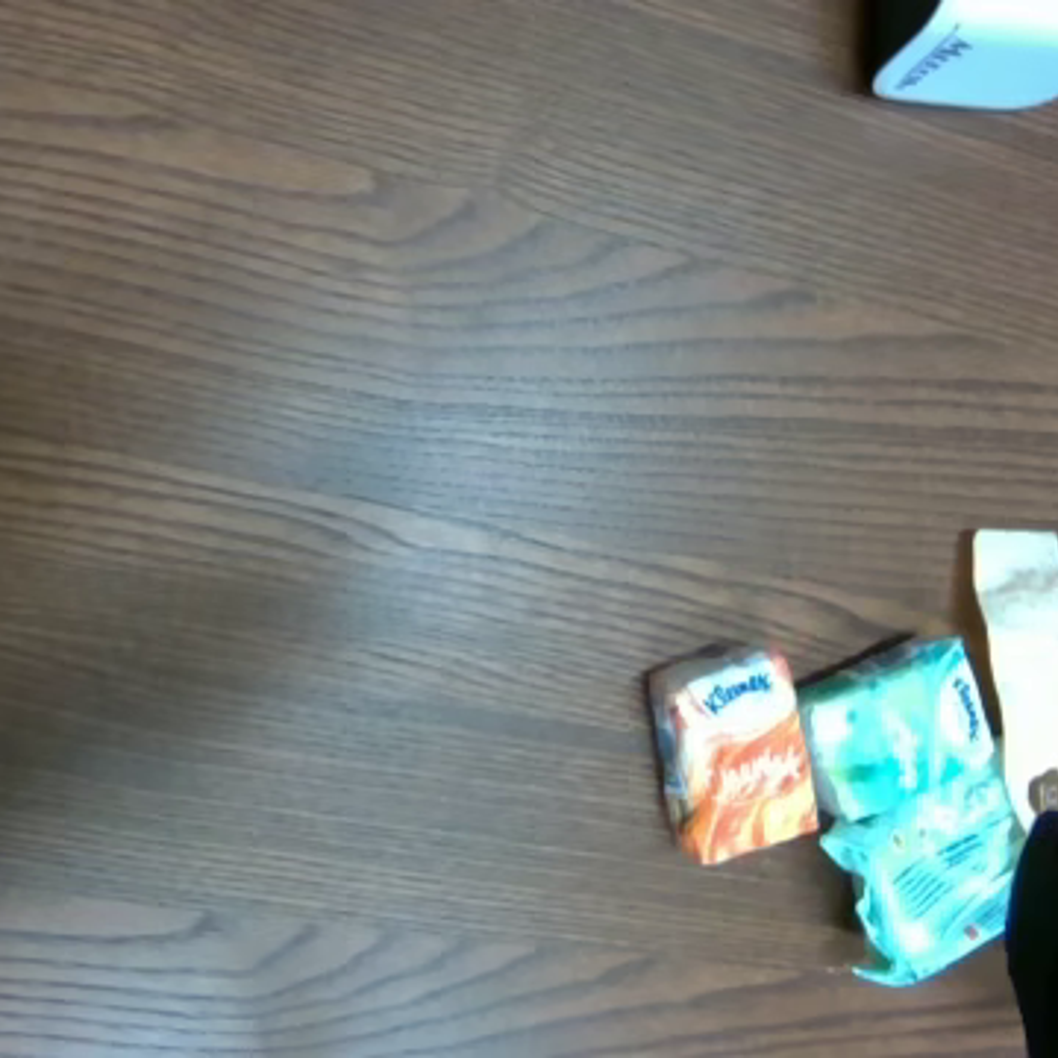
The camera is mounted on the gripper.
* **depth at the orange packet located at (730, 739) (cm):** 36
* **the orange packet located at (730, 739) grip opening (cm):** 5
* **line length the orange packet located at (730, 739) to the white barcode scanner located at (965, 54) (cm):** 28
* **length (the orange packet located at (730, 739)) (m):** 0.08
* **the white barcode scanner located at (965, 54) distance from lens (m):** 0.37
